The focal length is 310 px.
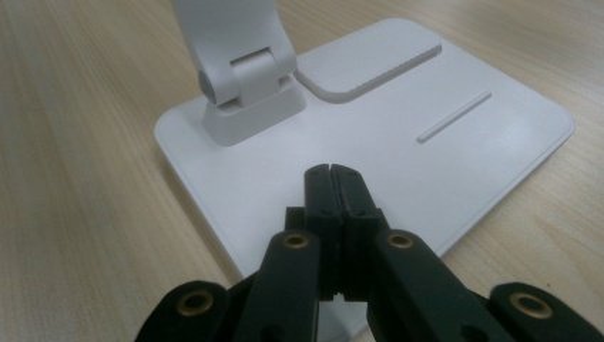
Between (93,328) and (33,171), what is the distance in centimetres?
8.7

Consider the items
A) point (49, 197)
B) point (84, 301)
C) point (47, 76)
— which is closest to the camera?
point (84, 301)

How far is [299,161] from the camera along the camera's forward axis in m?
0.13

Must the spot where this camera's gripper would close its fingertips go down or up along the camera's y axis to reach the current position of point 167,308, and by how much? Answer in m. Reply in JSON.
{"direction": "down", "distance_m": 0.017}

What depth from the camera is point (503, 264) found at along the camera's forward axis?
0.12 metres

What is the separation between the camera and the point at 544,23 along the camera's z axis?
237 millimetres

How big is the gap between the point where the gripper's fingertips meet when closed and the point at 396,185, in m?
0.03

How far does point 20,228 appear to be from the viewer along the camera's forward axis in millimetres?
126

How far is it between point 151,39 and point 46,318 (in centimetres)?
18.5

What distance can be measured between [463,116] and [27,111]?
23.1 cm

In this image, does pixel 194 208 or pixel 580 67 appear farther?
pixel 580 67

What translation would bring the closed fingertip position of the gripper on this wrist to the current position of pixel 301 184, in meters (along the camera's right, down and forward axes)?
(-0.009, -0.001, 0.010)

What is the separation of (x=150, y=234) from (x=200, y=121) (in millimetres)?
53

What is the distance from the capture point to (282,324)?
4.8 centimetres

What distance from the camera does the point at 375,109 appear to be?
14.8 centimetres

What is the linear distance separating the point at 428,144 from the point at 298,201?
66 mm

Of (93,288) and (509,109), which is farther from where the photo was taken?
(509,109)

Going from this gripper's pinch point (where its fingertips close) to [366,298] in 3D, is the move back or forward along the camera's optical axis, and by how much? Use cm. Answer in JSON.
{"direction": "back", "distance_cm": 3.7}

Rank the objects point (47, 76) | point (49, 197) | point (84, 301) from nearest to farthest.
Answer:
point (84, 301)
point (49, 197)
point (47, 76)

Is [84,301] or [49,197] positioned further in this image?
[49,197]

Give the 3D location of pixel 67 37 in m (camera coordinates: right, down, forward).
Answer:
(-0.168, -0.096, 0.220)

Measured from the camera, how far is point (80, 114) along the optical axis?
0.17 m

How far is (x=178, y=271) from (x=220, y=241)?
22 mm

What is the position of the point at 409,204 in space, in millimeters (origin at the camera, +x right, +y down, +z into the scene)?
(41, 13, 118)

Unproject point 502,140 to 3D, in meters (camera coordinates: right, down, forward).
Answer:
(0.090, -0.014, 0.138)

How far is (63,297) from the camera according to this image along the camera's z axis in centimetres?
10.9

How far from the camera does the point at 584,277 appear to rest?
0.11m
